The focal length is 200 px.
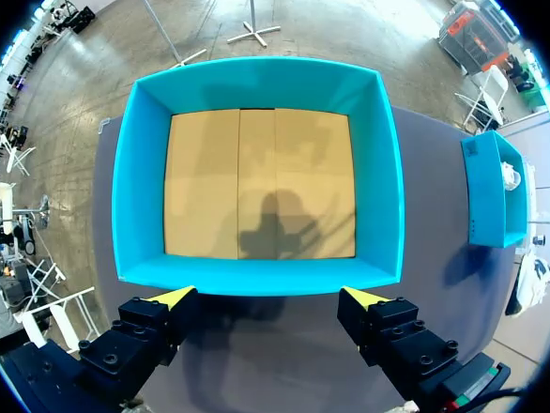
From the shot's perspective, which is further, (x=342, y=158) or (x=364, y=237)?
(x=342, y=158)

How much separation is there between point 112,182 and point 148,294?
26.1 cm

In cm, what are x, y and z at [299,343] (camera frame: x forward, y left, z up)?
(33.4, -5.3, -27.8)

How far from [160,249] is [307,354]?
368 mm

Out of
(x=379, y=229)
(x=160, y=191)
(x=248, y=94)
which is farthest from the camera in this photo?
(x=160, y=191)

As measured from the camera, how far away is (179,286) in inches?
7.88

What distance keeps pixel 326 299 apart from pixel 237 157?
1.020 ft

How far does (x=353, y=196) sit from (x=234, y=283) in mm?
256

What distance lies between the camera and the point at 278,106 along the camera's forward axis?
0.340 m

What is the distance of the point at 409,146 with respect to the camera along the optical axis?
360mm

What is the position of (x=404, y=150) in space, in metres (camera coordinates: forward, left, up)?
(0.359, -0.285, 0.126)

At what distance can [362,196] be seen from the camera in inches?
12.44

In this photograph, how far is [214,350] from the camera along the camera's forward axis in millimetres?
326

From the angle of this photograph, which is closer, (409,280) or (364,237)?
(364,237)

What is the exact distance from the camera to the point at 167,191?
0.333m

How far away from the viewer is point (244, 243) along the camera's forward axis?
0.335m

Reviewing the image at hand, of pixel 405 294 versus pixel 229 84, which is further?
pixel 405 294

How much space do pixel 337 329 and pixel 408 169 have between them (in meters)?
0.373

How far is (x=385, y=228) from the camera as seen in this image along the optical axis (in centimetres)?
24.2

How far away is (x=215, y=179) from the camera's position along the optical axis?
1.108ft

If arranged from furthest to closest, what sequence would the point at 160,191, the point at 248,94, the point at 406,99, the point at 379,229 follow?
the point at 406,99
the point at 160,191
the point at 248,94
the point at 379,229

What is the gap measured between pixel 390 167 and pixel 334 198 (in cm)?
13.4

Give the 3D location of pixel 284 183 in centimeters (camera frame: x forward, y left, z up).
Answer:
(34.2, -1.7, 4.0)
